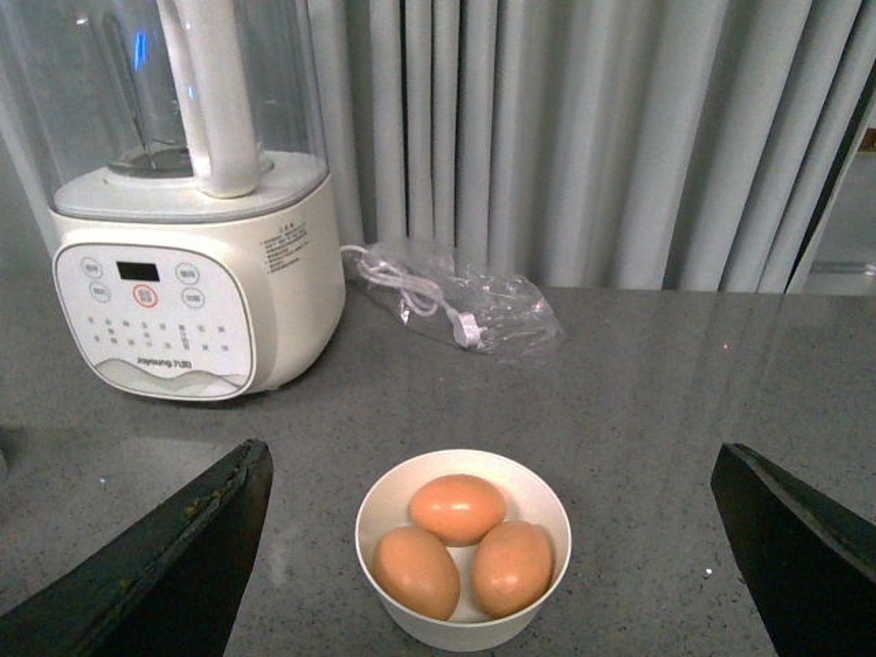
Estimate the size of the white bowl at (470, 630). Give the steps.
Physical span ≈ 11.7 cm
Edges: (388, 470), (534, 616)
Span in pixels = √((534 − 388)² + (616 − 470)²) = 206 px
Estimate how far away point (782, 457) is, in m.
0.414
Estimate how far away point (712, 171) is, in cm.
61.9
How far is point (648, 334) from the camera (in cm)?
57.6
